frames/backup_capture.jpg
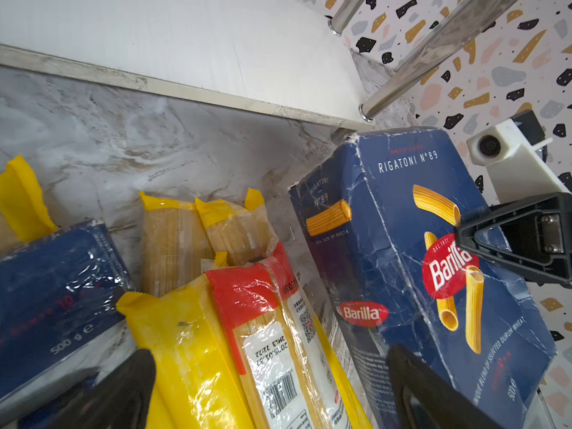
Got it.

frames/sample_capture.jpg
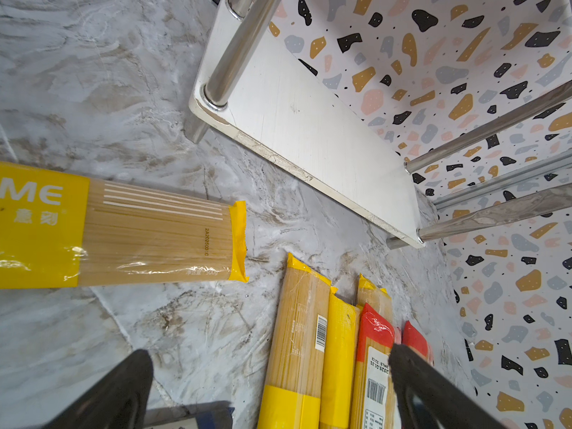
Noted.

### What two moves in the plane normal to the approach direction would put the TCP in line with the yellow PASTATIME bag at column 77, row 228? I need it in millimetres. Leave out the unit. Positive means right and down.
[-146, -4]

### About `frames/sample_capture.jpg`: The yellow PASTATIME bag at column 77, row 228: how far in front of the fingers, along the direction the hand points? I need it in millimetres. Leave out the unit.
103

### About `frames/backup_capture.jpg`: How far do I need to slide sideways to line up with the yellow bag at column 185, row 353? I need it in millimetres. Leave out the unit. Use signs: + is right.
-61

